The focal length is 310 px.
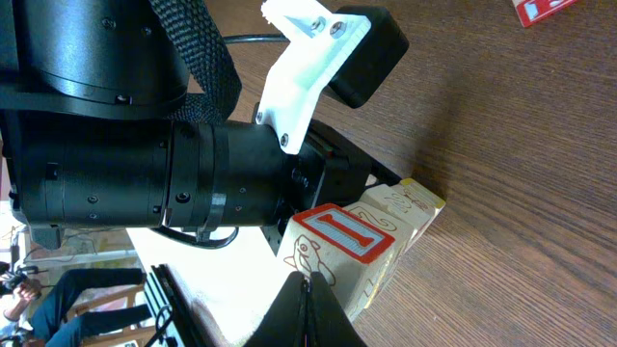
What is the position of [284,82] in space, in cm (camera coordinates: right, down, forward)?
(-1.0, -4.5, 15.6)

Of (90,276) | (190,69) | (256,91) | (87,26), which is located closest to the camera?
(87,26)

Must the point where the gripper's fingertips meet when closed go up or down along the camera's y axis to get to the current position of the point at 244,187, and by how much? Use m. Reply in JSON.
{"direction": "up", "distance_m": 0.028}

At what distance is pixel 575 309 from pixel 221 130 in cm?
20.7

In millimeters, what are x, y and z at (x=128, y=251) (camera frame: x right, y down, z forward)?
(-1155, 513, 2028)

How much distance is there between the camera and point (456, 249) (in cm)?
20.9

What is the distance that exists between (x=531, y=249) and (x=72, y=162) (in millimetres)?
232

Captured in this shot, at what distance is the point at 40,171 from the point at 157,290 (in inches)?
17.07

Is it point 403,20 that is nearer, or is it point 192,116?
point 192,116

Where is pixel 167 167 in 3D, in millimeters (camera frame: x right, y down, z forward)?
(-57, -2, 129)

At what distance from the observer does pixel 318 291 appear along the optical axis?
7.8 cm

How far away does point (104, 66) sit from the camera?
0.310ft

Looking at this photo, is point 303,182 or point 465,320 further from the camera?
point 465,320

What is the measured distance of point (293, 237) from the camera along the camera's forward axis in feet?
0.366

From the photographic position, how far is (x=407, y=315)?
22.8 centimetres

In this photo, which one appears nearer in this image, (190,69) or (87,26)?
(87,26)

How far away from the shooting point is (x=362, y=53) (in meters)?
0.142

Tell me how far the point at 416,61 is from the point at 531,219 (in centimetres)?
13.5

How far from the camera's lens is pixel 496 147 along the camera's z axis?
197mm

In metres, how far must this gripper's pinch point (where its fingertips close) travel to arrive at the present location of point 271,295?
0.256

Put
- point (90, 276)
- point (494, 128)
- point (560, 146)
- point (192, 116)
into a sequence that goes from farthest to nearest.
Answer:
1. point (90, 276)
2. point (494, 128)
3. point (560, 146)
4. point (192, 116)

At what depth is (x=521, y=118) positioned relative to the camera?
7.45 inches

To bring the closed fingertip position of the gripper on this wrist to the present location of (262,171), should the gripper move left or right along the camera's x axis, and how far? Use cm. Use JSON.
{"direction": "left", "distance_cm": 2.0}

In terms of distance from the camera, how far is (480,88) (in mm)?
206

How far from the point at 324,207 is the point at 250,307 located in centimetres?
27.3

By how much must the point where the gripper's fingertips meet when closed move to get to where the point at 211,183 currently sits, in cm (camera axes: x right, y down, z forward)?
(-4.2, -3.0, 4.4)
